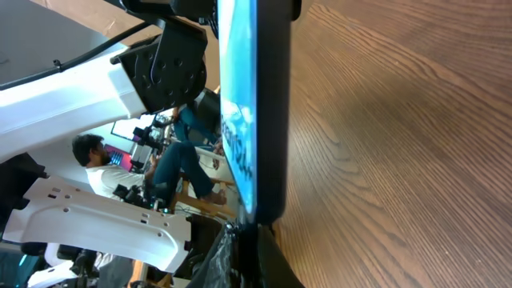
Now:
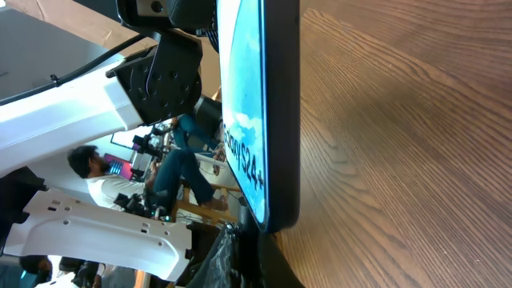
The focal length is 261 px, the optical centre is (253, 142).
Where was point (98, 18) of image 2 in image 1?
[101, 6]
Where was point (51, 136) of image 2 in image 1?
[52, 122]
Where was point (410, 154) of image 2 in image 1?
[414, 152]
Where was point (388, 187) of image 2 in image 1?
[390, 185]
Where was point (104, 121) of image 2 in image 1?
[107, 108]
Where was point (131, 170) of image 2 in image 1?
[131, 161]
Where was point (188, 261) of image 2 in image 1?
[187, 252]
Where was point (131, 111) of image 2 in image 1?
[135, 99]
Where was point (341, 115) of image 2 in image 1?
[344, 112]
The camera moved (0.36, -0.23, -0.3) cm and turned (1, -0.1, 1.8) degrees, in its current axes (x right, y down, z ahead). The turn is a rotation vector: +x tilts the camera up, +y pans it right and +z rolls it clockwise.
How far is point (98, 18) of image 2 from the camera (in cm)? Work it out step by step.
Match in image 1: (101, 6)
Lens distortion: small
Without the rotation = (101, 6) rotated by (-1, 0.1, -1.8) degrees = (99, 17)
Parallax in x = 99 - 98 = 1 px, too small to triangulate
Depth: about 76.9 cm
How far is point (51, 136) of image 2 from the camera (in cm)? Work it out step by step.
Match in image 1: (52, 122)
Lens distortion: small
Without the rotation = (52, 122) rotated by (-1, 0.1, -1.8) degrees = (52, 133)
Parallax in y = 133 - 136 = -3 px, too small to triangulate
Depth: about 23.3 cm
